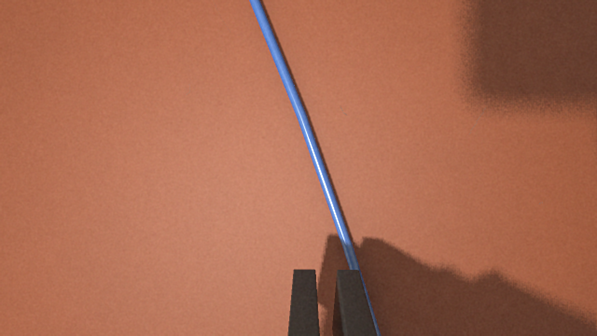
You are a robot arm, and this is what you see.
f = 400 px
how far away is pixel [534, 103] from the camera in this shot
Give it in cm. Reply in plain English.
I'd estimate 12.6cm.
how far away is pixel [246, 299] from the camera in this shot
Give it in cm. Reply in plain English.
I'd estimate 14.6cm.
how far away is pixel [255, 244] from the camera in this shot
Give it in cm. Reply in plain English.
I'd estimate 14.4cm.
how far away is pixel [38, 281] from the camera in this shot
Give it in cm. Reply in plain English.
I'd estimate 15.9cm.
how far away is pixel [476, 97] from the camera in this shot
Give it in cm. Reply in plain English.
I'd estimate 12.8cm.
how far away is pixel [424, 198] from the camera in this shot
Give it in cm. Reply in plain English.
I'd estimate 13.3cm.
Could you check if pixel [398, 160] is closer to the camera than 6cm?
no
